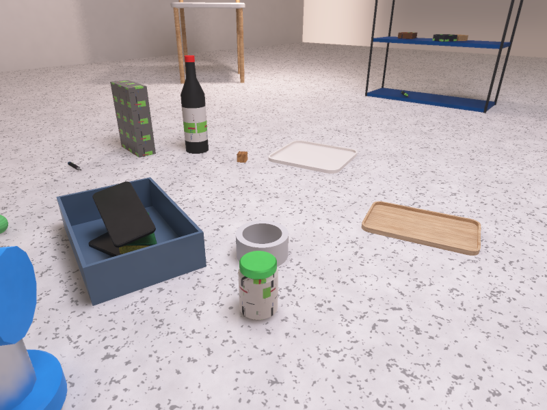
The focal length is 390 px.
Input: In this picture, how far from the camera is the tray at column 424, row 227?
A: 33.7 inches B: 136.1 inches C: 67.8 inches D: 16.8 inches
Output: A: 33.7 inches
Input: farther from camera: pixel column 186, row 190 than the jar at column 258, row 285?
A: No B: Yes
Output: B: Yes
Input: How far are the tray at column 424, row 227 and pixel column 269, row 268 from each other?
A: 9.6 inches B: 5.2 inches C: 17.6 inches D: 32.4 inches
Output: C: 17.6 inches
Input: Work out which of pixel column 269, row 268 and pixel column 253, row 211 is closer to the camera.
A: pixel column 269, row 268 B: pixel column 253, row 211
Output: A: pixel column 269, row 268
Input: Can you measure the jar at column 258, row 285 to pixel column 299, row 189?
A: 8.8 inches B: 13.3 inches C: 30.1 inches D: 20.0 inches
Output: D: 20.0 inches
